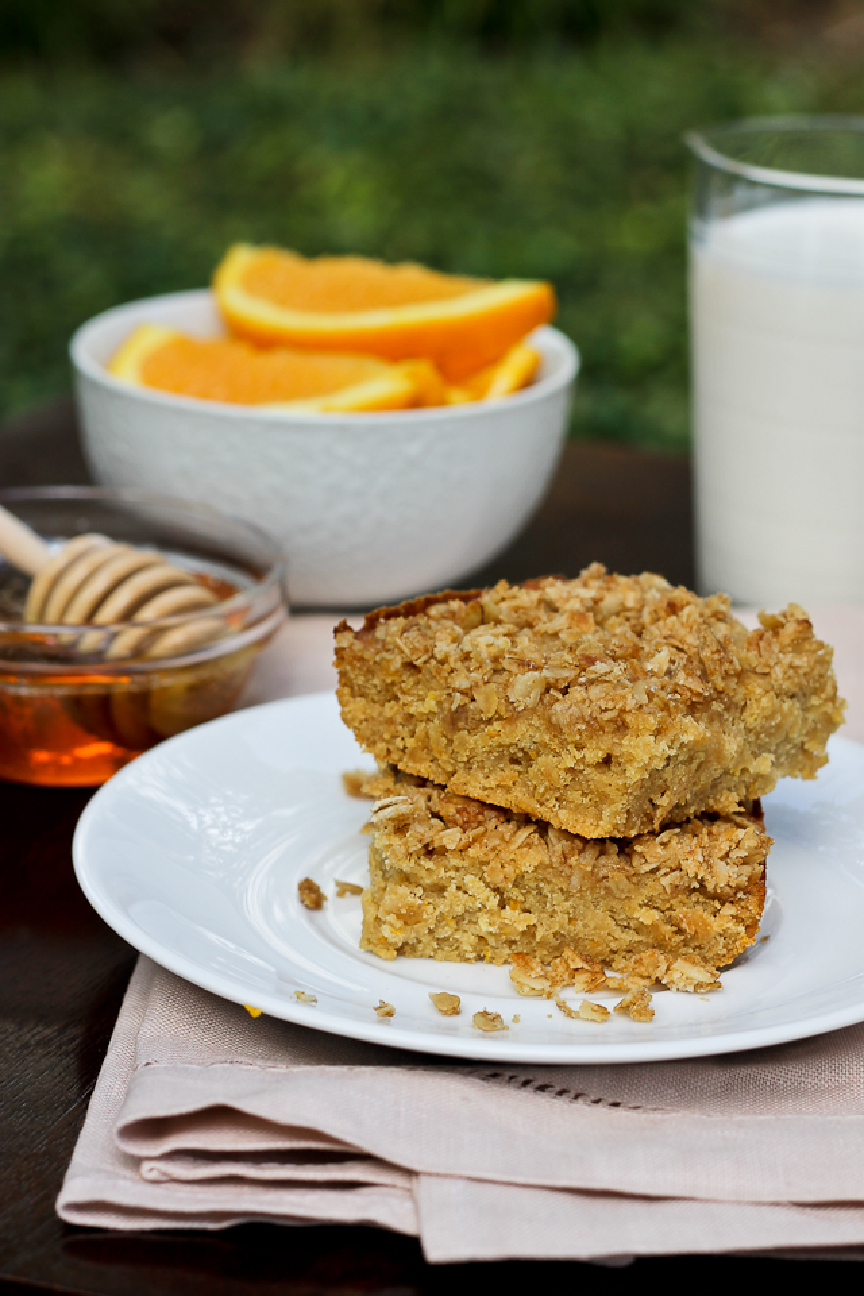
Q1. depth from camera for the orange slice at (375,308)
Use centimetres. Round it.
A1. About 52 cm.

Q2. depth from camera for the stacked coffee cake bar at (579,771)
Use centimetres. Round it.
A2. About 35 cm.

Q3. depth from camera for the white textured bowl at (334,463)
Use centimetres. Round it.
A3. About 47 cm.

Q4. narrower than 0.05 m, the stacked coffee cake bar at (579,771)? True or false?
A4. False.

